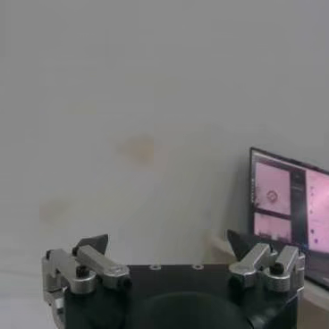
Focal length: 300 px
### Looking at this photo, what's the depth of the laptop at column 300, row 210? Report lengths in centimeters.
About 77.2 cm.

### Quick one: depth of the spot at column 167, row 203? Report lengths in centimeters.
About 73.5 cm.

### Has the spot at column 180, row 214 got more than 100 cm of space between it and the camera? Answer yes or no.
No.

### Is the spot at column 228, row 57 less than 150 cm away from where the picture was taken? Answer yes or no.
Yes.

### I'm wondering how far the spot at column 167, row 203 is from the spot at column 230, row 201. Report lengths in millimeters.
About 182 mm.

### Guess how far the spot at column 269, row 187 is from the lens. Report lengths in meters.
About 0.758 m.

